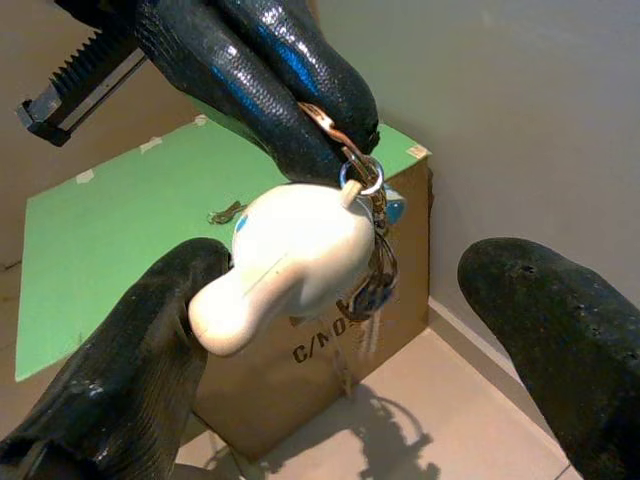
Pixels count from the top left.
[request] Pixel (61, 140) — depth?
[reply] Roughly 12.0cm from the viewpoint.
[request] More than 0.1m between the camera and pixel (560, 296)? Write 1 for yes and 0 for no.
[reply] 0
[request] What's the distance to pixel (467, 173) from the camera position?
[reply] That's 56.5cm.
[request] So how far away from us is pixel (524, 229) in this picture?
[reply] Around 53.2cm.
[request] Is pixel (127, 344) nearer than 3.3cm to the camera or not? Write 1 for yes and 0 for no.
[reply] 0
